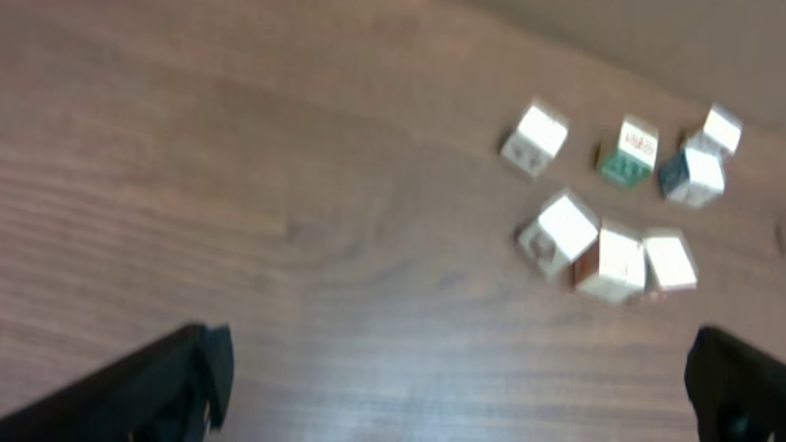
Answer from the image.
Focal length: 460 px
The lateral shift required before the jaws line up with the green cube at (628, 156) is 13.0 cm right.
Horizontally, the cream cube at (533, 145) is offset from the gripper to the right.
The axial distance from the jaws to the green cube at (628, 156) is 22.9 cm.
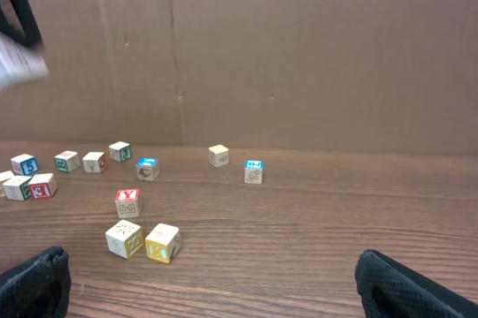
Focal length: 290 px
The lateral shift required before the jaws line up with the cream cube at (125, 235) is 11.2 cm left.
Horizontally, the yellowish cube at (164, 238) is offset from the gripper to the left.
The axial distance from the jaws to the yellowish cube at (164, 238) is 18.8 cm.
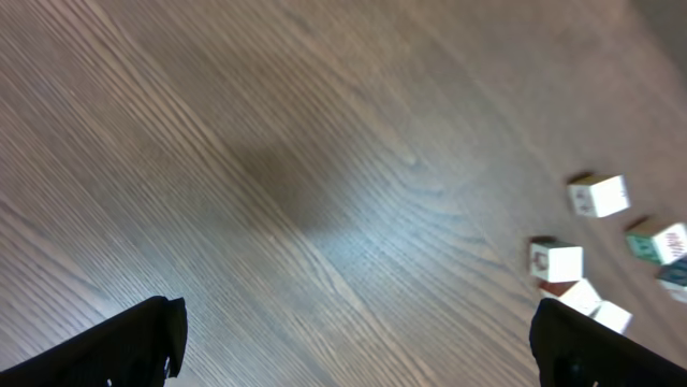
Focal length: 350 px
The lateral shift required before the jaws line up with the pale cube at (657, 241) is 29.0 cm right.
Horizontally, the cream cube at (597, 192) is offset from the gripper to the right.
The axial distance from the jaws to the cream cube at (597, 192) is 21.1 cm.
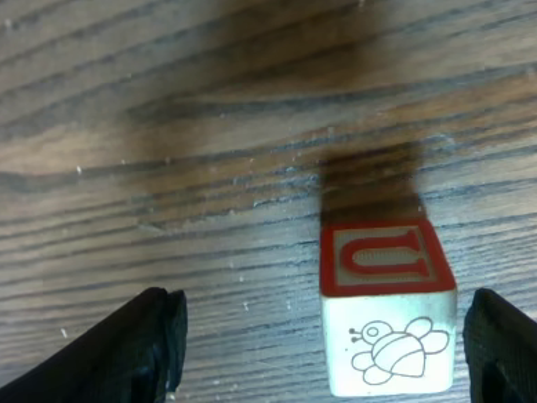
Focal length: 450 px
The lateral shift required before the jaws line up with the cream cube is 1.8 cm right.
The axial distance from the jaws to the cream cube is 0.9 cm.
